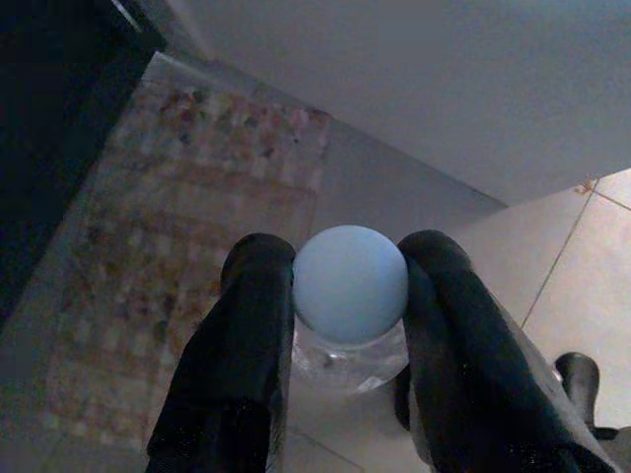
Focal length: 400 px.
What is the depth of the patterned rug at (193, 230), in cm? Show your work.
Real size ≈ 62.1 cm
Opposite edges: (131, 446), (233, 95)
Apparent size = √((233 − 131)² + (446 − 95)²) = 366 px
Distance from the camera = focal length × real size ÷ apparent size = 400 × 62.1 ÷ 366 = 67.9 cm
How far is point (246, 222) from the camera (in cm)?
67.8
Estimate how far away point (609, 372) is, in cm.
62.2
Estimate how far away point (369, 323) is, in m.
0.085
